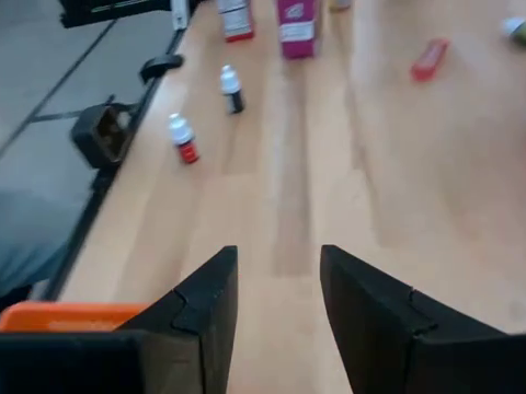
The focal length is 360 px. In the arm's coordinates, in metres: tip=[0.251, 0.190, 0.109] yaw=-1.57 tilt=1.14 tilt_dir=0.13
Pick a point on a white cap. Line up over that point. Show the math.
White cap: pixel (228, 76)
Going straight down, the gripper lands at: (320, 377)
Gap right in the image: about -0.046 m
Gap up in the image: about 0.270 m
Image right, in the arm's axes = (cos(yaw), sin(yaw)) = (cos(-1.57), sin(-1.57)) = (0.001, -1.000)
Image up, in the arm's axes = (-sin(yaw), cos(yaw)) = (1.000, 0.001)
Move = gap right * image right + gap up * image up = -0.046 * (0.001, -1.000) + 0.270 * (1.000, 0.001) = (0.270, 0.046) m
Goal = tip + move = (0.251, 0.190) + (0.270, 0.046) = (0.521, 0.236) m
Distance to move = sqrt(0.270^2 + 0.046^2) = 0.274 m
Lined up before the move (within 0.02 m)? 0.274 >= 0.02, so no
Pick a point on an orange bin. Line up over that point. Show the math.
Orange bin: pixel (31, 316)
Going straight down, the gripper lands at: (320, 377)
Gap right in the image: about -0.145 m
Gap up in the image: about 0.023 m
Image right, in the arm's axes = (cos(yaw), sin(yaw)) = (cos(-1.57), sin(-1.57)) = (0.001, -1.000)
Image up, in the arm's axes = (-sin(yaw), cos(yaw)) = (1.000, 0.001)
Move = gap right * image right + gap up * image up = -0.145 * (0.001, -1.000) + 0.023 * (1.000, 0.001) = (0.023, 0.145) m
Goal = tip + move = (0.251, 0.190) + (0.023, 0.145) = (0.274, 0.335) m
Distance to move = sqrt(0.023^2 + 0.145^2) = 0.147 m
Lined up before the move (within 0.02 m)? 0.147 >= 0.02, so no
